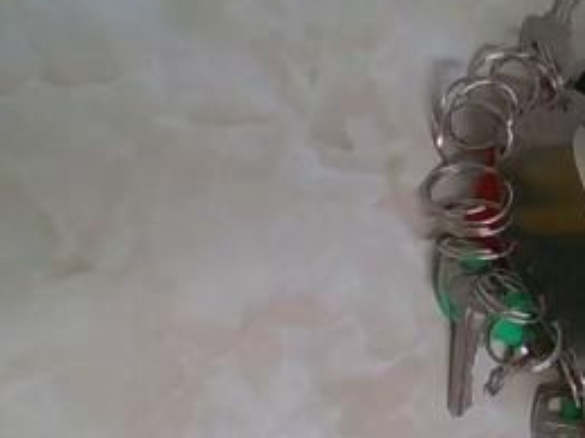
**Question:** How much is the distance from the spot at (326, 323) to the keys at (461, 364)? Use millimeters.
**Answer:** 50

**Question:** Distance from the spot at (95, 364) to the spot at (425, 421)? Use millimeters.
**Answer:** 99

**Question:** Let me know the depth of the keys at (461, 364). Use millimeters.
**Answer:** 263

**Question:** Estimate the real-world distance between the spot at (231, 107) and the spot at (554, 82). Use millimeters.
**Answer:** 129

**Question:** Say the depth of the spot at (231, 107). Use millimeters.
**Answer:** 240

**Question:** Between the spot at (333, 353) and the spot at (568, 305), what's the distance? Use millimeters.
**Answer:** 80

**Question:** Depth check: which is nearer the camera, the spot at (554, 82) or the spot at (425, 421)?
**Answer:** spot at (425, 421)

